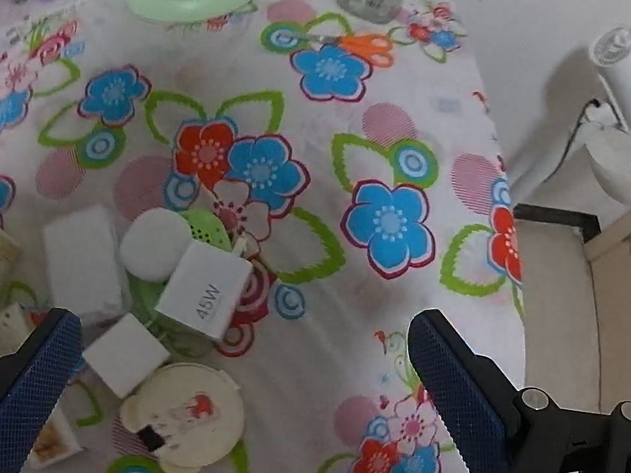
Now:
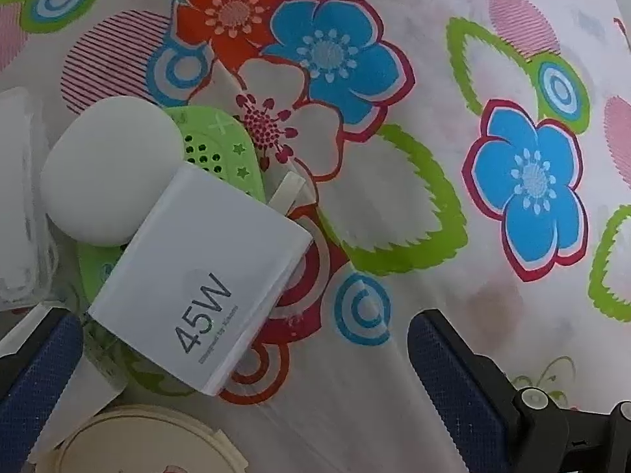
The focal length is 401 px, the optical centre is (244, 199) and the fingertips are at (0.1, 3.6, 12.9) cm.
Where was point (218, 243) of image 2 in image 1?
[211, 271]
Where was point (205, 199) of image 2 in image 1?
[204, 255]
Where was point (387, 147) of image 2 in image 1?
[295, 219]
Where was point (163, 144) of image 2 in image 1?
[181, 231]
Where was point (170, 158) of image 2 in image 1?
[185, 238]
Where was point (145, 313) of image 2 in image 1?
[181, 305]
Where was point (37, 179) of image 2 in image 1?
[117, 253]
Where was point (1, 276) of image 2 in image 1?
[105, 301]
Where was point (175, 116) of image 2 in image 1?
[184, 216]
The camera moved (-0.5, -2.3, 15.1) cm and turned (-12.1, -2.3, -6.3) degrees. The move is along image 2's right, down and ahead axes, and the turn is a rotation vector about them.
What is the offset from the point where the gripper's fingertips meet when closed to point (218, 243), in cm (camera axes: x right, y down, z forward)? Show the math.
Same point in image 1: (211, 271)
Lens distortion: small
With the camera's turn undone = (211, 271) rotated by (12.1, 2.3, 6.3) degrees = (225, 183)
Parallax in y = 183 − 243 = -60 px
Pixels from centre = 183 − 199 = -16 px
Depth = (focal length × move down − pixels from centre × move ahead) ÷ parallax = (401 × (-2.3) − (-16) × 15.1) ÷ (-60) = (-922.3 − (-241.6)) ÷ (-60) = -680.7 ÷ (-60) = 11.3 cm
Right of the camera = (x − centre x) × depth ÷ focal length = (218 − 244) × 11.3 ÷ 401 = -0.7 cm
Down from the camera = (y − centre y) × depth ÷ focal length = (243 − 199) × 11.3 ÷ 401 = 1.2 cm
From the fingertips = (right, down, depth) − fingertips = (-0.7, 1.2, 11.3) − (0.1, 3.6, 12.9) = (-0.8, -2.4, -1.6) cm
Between the fingers? no
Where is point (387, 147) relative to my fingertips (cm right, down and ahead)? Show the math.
Same point in image 1: (295, 219)
Lens distortion: too large to triangulate
Depth ≈ 15.7 cm
Right of the camera ≈ 5.9 cm
Down from the camera ≈ -2.1 cm
From the fingertips = (right, down, depth) − fingertips = (5.9, -2.1, 15.7) − (0.1, 3.6, 12.9) = (5.8, -5.7, 2.8) cm
Between the fingers? no
